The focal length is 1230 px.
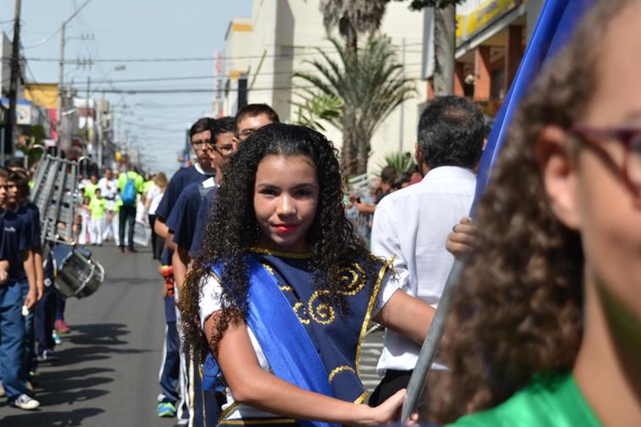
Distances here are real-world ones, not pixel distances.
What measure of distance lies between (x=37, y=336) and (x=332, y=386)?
9817mm

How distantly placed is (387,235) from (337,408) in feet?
5.84

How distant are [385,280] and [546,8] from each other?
1.24 metres

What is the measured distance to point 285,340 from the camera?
11.5ft

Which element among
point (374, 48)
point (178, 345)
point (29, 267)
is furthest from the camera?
point (374, 48)

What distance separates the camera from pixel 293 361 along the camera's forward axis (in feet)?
11.4

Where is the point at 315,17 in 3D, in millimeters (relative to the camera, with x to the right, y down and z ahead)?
(-291, -10015, 63173)

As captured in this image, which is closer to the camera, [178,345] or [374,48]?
[178,345]

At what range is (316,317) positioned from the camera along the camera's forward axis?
141 inches

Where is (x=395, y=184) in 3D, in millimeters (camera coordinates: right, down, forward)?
(960, -368, 15955)

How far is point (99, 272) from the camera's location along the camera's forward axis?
12886 mm

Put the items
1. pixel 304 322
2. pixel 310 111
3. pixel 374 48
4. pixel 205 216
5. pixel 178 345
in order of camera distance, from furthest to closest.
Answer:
pixel 374 48 → pixel 310 111 → pixel 178 345 → pixel 205 216 → pixel 304 322

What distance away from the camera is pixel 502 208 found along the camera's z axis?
1395 mm

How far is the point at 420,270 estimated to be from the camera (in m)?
4.89

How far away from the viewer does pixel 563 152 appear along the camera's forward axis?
131 centimetres

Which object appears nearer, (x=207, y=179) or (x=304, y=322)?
(x=304, y=322)

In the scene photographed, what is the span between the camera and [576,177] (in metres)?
1.28

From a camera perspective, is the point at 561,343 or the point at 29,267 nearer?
the point at 561,343

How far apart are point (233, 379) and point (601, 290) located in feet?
7.30

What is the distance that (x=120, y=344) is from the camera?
14.7 metres

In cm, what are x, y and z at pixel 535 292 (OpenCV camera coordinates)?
(24, 9, 137)

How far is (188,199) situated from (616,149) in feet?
20.0

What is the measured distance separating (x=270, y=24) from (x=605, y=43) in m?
63.5
